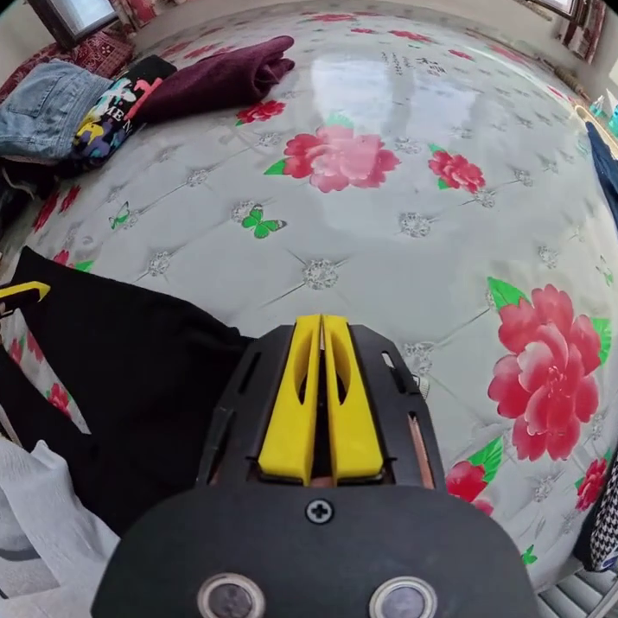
Operator: The point at <443, 370> or the point at <446, 240>, which one's closer? Answer in JSON.
Robot: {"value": "point at <443, 370>"}
Operator: What's the straight distance from the point at <446, 240> over to the point at <443, 324>? Use millimeters. Answer in JSON.
Robot: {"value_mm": 100}
Operator: closer one? the point at <443, 324> / the point at <373, 207>
Answer in JSON.
Robot: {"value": "point at <443, 324>"}
Operator: Say the depth of the point at <220, 252>. Use millimeters. Answer in JSON.
Robot: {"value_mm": 270}
